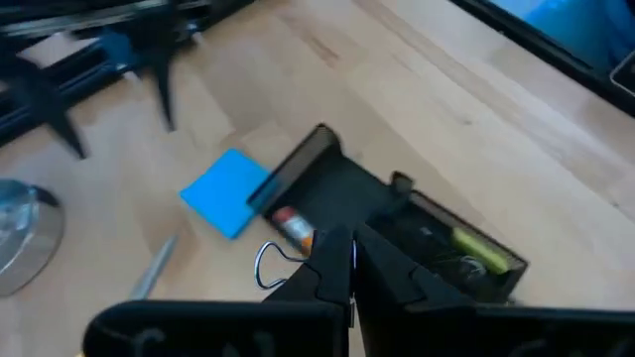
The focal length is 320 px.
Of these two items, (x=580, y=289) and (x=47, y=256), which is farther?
(x=47, y=256)

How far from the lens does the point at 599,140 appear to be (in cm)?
30.9

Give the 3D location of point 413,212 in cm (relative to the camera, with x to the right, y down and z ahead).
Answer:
(8.4, 2.8, 29.0)

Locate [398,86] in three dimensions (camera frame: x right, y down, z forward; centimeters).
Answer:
(9.0, -11.0, 36.9)

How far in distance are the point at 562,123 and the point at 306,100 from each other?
271 millimetres

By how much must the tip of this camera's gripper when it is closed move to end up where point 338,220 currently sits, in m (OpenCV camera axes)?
(0.008, 0.018, 0.201)

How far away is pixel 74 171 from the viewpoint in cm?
38.6

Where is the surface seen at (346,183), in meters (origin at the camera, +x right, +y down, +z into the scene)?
(0.027, 0.002, 0.326)

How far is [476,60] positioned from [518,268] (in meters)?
0.246

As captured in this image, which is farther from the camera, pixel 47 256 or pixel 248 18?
pixel 248 18

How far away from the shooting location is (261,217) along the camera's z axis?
1.068 feet

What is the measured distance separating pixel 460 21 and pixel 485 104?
130 mm

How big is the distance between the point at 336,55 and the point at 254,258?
266mm

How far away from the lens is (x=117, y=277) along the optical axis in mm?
320

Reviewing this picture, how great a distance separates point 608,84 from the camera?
0.323 m

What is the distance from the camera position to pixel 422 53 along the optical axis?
38.6 centimetres

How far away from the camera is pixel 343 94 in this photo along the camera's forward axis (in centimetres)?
37.6

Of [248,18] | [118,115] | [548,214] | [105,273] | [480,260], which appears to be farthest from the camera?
[248,18]

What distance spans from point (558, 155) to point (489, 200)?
3.35 inches

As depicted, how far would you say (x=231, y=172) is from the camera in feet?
1.118

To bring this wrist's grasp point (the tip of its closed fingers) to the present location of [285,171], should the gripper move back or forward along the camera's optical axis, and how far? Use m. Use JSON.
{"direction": "forward", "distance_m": 0.193}

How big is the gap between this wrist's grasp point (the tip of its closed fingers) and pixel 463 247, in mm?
193

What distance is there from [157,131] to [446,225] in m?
0.347

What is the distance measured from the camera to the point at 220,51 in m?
0.438

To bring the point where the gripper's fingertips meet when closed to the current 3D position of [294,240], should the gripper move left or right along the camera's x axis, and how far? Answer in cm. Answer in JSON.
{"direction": "left", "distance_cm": 3.5}

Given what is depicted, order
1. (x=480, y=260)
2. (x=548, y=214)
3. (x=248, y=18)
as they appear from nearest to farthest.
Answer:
(x=480, y=260), (x=548, y=214), (x=248, y=18)

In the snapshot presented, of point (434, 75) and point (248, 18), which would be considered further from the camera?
point (248, 18)
